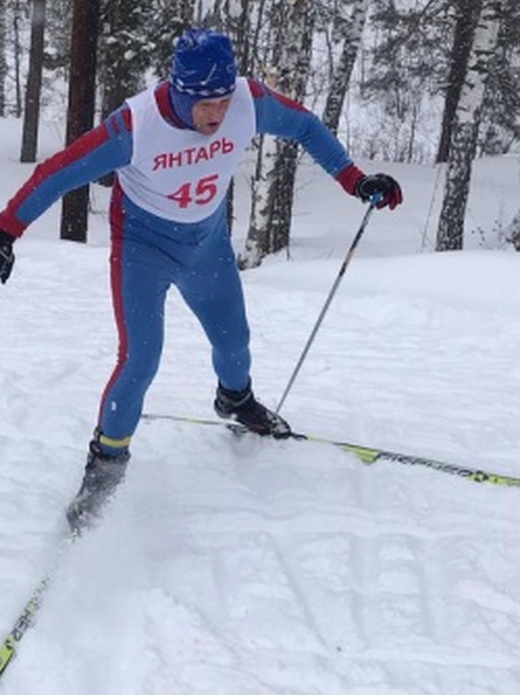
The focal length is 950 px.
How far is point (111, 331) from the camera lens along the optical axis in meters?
6.24

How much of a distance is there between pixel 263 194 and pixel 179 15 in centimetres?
531

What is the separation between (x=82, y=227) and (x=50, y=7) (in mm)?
14257

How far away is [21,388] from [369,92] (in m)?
19.1

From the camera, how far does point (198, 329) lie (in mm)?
6427

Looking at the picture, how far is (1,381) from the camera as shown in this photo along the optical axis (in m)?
5.14

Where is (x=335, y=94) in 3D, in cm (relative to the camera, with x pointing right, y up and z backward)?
(116, 394, -1479)

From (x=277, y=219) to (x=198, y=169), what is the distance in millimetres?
5836

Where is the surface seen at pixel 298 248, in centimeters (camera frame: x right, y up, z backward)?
(41, 110, -1047)

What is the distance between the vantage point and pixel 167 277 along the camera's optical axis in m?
3.91

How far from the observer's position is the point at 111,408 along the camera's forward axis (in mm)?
3847

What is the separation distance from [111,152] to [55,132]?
1590cm

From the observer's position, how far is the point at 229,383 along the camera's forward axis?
4.51 m

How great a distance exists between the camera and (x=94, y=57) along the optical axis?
9.00 m

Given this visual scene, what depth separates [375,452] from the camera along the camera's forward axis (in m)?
4.45

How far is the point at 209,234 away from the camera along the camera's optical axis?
13.1 ft

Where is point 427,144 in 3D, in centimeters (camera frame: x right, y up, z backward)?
(382, 469, -2202)
